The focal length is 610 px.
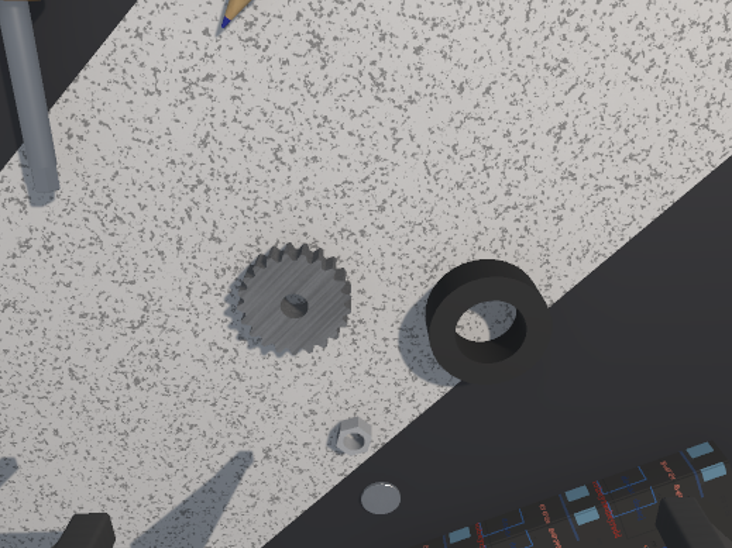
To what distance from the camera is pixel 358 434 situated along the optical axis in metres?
0.315

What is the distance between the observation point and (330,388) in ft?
0.993

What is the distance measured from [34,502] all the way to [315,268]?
205mm

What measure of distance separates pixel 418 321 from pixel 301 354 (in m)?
0.058

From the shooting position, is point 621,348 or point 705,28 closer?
point 705,28

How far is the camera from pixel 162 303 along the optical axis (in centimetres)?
28.2

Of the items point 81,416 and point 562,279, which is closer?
point 562,279

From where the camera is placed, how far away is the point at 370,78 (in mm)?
240

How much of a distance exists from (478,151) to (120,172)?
149 millimetres

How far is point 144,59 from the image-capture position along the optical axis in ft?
0.779

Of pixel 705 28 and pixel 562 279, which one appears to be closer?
pixel 705 28

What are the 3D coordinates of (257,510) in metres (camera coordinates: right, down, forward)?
(-0.058, 0.127, 0.335)

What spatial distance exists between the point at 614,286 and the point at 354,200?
5.05 inches

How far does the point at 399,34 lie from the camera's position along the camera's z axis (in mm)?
234

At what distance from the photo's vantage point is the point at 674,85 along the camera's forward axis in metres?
0.242

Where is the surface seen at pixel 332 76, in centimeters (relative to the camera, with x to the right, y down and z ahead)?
(-1.3, -7.8, 24.0)

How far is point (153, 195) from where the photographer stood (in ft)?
0.854
